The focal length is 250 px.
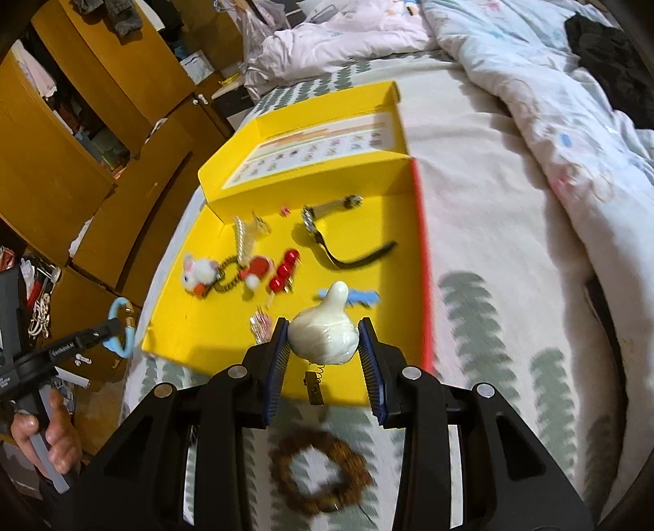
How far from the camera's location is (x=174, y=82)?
100.8 cm

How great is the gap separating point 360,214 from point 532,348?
0.245 metres

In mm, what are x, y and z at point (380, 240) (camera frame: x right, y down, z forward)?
(63, -24, 272)

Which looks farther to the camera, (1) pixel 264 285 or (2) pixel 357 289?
(1) pixel 264 285

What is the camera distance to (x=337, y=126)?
40.5 centimetres

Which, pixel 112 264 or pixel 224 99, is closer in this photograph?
pixel 112 264

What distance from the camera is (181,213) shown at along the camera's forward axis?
1.096m

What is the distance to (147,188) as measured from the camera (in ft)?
2.781

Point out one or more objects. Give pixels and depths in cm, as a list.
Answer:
- white duck clip (327, 339): 10.2 cm

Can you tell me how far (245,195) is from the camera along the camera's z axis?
0.356 metres

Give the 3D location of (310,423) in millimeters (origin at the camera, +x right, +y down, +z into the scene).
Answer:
(-12, 146, 196)

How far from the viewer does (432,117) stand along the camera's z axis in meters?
0.350

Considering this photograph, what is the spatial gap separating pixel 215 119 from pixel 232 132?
0.177 m

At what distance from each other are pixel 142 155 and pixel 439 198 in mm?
1113

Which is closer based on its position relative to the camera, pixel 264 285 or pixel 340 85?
pixel 264 285

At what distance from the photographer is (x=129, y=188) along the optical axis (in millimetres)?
763

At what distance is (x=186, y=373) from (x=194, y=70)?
1.831m

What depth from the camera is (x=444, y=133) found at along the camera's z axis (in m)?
0.321
